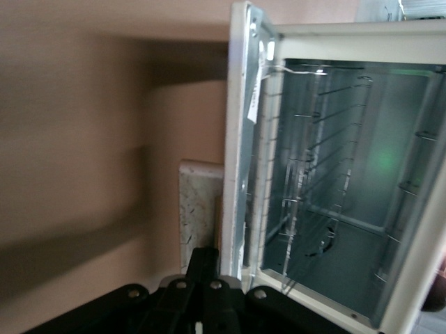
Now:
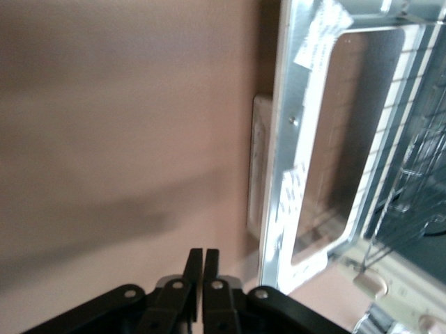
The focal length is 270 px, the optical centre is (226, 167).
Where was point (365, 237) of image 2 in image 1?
[265, 270]
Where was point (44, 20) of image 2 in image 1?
out of view
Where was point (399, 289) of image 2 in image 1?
hidden
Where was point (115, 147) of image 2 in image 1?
out of view
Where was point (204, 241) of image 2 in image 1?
hidden
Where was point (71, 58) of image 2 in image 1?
out of view
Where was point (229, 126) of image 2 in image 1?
[84, 175]
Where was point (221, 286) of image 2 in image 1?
on the gripper
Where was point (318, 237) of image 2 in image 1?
hidden
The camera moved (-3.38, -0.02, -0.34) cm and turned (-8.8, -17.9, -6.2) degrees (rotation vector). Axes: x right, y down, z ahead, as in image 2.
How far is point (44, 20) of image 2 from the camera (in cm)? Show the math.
Same point in image 1: out of view, so can't triangulate
Estimated depth ~ 10.5 cm
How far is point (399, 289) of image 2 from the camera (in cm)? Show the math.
Same point in image 1: hidden, so can't triangulate
Estimated depth ~ 30.8 cm
